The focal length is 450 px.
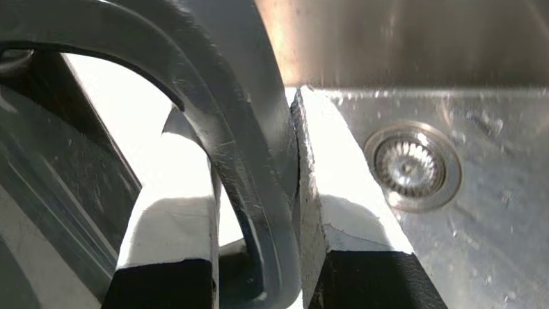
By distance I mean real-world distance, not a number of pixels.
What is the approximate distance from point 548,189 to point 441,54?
19.7 centimetres

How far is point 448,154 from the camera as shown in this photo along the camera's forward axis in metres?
0.58

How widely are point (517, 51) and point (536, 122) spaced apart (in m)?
0.10

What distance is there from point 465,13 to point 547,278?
29.0cm

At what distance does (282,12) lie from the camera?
1.529ft

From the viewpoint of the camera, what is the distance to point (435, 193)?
1.841ft

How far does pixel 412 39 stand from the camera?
20.64 inches

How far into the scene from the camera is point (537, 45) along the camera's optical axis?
540 millimetres

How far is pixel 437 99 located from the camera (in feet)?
2.02

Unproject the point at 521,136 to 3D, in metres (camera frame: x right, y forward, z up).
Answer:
(0.296, 0.594, 0.023)

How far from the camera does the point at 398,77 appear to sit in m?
0.59

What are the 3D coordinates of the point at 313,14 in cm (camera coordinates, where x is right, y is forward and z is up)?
(3.9, 47.5, 14.6)

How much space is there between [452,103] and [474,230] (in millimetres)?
166

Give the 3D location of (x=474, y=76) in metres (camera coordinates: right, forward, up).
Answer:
(0.243, 0.591, 0.097)

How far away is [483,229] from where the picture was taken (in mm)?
542

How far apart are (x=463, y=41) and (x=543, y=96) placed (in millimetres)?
167

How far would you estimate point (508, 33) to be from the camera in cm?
51.9
